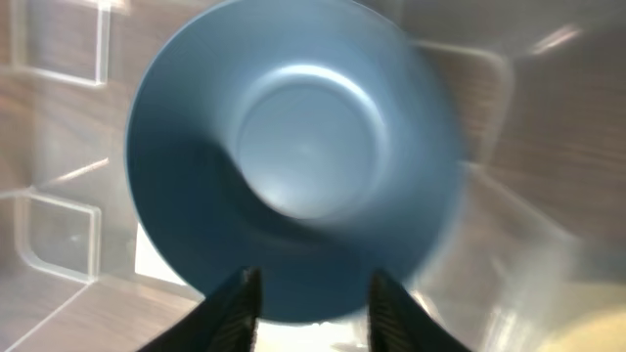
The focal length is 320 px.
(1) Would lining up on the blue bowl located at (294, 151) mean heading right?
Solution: No
